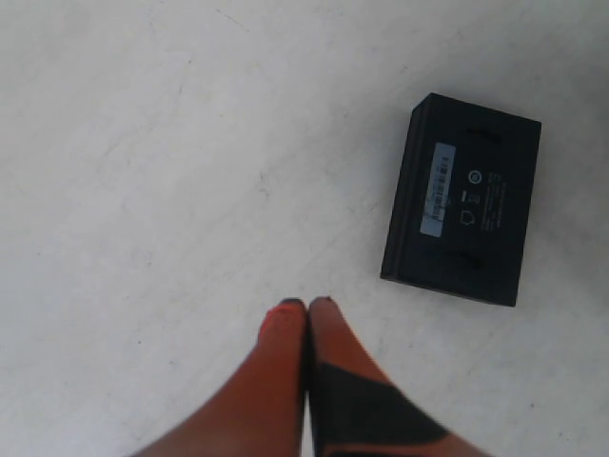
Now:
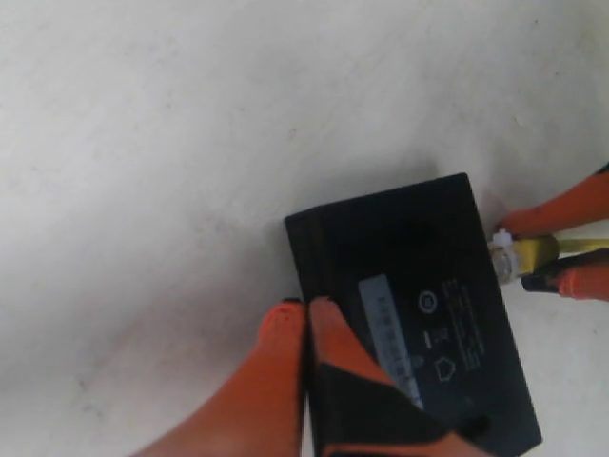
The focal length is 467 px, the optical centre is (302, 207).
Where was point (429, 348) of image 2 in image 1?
[462, 201]
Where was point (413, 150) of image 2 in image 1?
[492, 97]
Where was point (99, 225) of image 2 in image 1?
[288, 103]
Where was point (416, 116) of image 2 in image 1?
[500, 75]
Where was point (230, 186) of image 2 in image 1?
[361, 97]
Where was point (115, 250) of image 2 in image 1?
[293, 118]
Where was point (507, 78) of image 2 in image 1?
[587, 59]
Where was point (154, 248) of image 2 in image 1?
[313, 122]
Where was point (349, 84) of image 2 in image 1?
[453, 47]
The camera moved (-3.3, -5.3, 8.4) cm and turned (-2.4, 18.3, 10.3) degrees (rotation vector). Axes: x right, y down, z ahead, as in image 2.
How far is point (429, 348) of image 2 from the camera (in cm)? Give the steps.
Match in image 1: (462, 201)
Lens distortion: small
Corrected for the turn = (462, 201) rotated by (2.4, -18.3, -10.3) degrees = (303, 168)
Parallax in y = 168 - 348 = -180 px
Pixels from centre = 168 - 207 = -39 px
Depth = (focal length * move down - pixels from centre * move ahead) / parallax = (467 * (-5.3) - (-39) * 8.4) / (-180) = (-2475.1 - (-327.6)) / (-180) = -2147.5 / (-180) = 11.9 cm
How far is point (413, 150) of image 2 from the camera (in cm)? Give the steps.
Match in image 1: (492, 97)
Lens distortion: small
Corrected for the turn = (492, 97) rotated by (2.4, -18.3, -10.3) degrees = (313, 66)
Parallax in x = 313 - 413 = -100 px
Pixels from centre = 313 - 302 = 11 px
Depth = (focal length * move right - pixels from centre * move ahead) / parallax = (467 * (-3.3) - 11 * 8.4) / (-100) = (-1541.1 - 92.4) / (-100) = -1633.5 / (-100) = 16.3 cm
